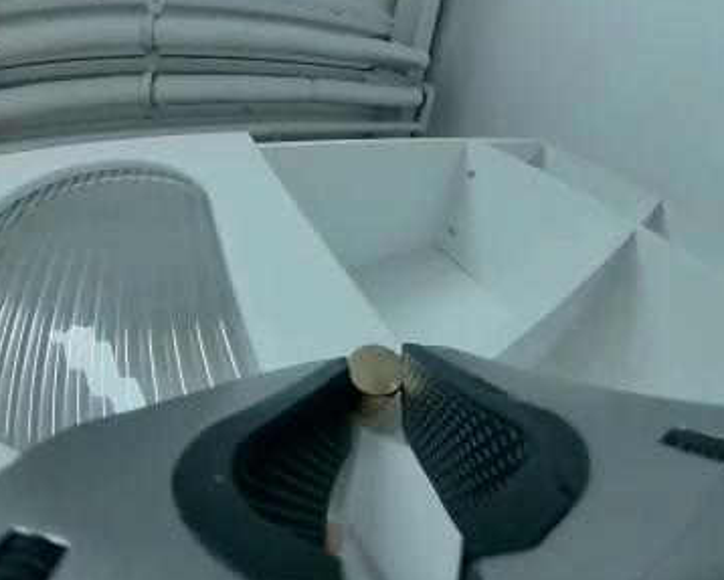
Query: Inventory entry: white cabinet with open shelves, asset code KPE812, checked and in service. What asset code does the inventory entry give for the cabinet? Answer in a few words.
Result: KPE812
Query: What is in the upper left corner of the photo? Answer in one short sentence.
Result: It is a set of pale horizontal pipes or bars.
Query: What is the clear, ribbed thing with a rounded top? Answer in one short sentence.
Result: It is a ribbed see-through panel set in a white frame.
Query: Depth of pixel (348,53) from the viewer in centimeters?
Result: 77.8 centimeters.
Query: what's the real distance the small brass knob located at (375,374) to pixel (520,279)
Report lengths in centimeters.
Result: 46.8 centimeters.
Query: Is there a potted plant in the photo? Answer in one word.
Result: No
Query: i need the depth for the small brass knob located at (375,374)
Report lengths in centimeters.
Result: 11.8 centimeters.
Query: Along the optical axis, what's the offset from pixel (306,237) to pixel (625,120) in centimeters?
Result: 44.9 centimeters.
